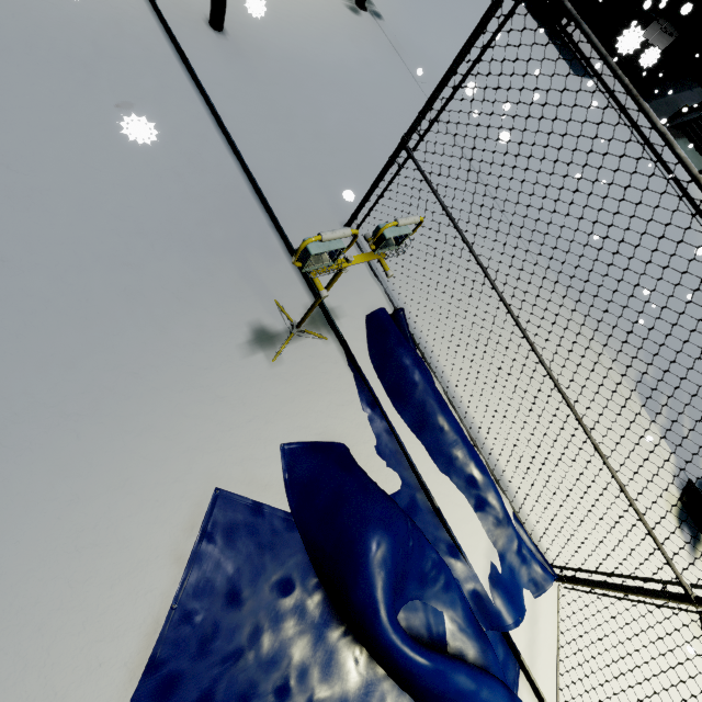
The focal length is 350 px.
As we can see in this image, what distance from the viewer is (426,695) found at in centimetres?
296

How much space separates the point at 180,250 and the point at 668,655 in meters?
8.06

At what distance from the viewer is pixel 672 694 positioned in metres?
4.46

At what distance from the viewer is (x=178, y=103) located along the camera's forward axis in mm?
4594

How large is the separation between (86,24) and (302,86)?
2862mm

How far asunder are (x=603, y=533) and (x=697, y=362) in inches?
309

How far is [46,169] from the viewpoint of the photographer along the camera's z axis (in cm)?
351

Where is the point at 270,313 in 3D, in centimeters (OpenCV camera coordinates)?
(-93, -44, 405)

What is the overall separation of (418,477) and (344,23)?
28.9 feet

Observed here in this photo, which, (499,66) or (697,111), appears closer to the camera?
(499,66)

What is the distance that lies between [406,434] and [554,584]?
8.54 ft

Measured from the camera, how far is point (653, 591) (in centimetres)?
341

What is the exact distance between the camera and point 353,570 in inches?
118

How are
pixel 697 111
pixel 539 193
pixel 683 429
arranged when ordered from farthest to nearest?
1. pixel 697 111
2. pixel 539 193
3. pixel 683 429

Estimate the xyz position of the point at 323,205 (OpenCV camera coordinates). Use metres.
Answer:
(-0.39, -2.02, 4.88)

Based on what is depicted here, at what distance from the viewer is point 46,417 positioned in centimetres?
279

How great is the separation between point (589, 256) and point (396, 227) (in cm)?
854

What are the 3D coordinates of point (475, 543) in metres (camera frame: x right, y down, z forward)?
(1.41, 2.17, 3.96)

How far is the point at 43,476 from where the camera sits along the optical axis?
2.65 meters

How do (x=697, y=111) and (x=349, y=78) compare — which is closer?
(x=349, y=78)

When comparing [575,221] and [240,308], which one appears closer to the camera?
[240,308]

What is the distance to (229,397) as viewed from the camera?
3.50m

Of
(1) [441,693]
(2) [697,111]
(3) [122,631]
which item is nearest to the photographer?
(3) [122,631]
